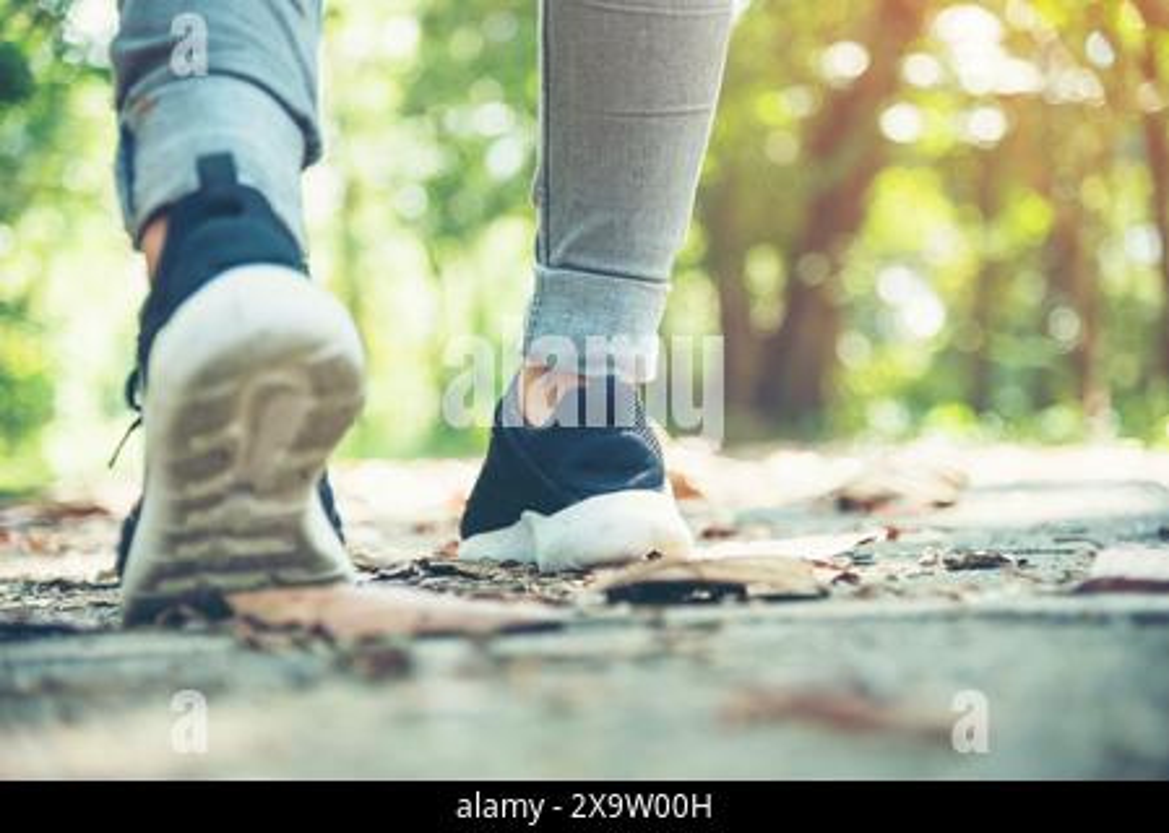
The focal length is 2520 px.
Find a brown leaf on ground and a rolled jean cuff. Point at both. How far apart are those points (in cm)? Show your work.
Brown leaf on ground: pixel (384, 613), depth ≈ 116.2 cm
Rolled jean cuff: pixel (204, 134), depth ≈ 124.5 cm
Difference in the image plane ≈ 24.9 cm
Depth difference = 124.5 − 116.2 = 8.3 cm
Straight-line distance = √(difference in the image plane² + depth difference²) = √(24.9² + 8.3²) = 26.2 cm
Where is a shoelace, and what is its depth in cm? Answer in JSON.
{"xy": [134, 407], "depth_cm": 135.7}
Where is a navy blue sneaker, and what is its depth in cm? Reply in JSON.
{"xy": [235, 409], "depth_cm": 116.3}
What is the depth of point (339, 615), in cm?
115.7
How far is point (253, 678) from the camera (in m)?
1.07
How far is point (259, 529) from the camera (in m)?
1.20
